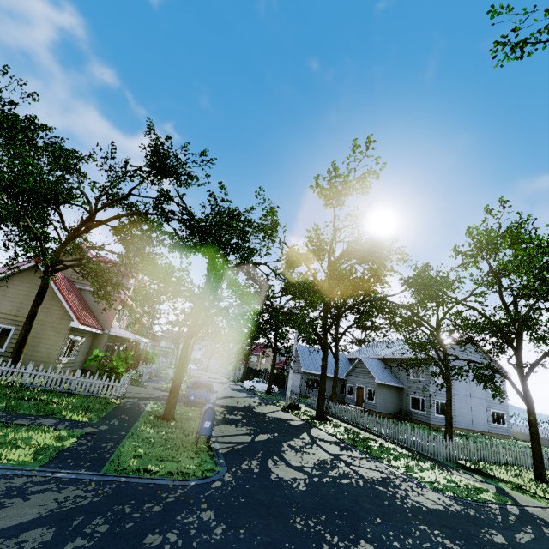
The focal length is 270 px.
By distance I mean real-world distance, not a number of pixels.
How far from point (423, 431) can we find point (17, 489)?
2491cm

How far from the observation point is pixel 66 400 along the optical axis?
1125cm

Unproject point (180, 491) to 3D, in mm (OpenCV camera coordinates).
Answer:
(-2066, 4765, 6039)

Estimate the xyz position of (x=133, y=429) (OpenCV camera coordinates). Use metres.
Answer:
(-5.01, 5.50, 9.75)

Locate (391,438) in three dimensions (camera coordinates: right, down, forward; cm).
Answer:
(720, 1011, 1689)

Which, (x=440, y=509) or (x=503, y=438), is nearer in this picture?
(x=440, y=509)

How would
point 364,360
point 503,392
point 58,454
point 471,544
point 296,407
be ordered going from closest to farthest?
point 471,544 → point 58,454 → point 503,392 → point 296,407 → point 364,360

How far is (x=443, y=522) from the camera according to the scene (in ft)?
22.2

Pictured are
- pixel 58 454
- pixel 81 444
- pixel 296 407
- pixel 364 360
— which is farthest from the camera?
pixel 364 360

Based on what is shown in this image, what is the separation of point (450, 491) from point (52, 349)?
67.2ft

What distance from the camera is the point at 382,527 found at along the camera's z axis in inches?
237

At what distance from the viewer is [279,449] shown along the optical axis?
10.7 metres

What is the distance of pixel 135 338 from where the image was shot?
22.2 meters

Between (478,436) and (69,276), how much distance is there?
125ft

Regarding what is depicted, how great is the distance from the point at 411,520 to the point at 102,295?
613 inches

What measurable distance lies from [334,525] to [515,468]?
47.2 feet

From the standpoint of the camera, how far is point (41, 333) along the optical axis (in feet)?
53.6

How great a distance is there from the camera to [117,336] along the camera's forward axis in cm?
2441

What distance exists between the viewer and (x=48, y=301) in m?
16.9

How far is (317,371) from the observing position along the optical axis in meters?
35.3

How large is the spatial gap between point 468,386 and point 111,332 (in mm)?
33739

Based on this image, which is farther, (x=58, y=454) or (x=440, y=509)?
(x=440, y=509)
